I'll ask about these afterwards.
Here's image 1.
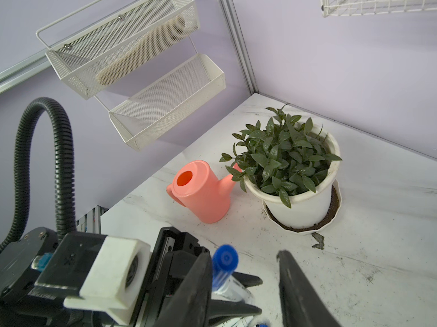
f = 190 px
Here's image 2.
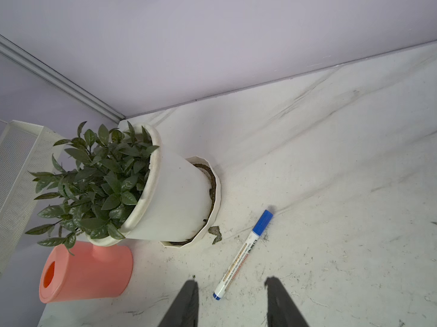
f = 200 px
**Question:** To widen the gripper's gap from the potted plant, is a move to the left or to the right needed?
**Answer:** Right.

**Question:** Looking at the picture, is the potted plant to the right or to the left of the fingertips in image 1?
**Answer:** Right.

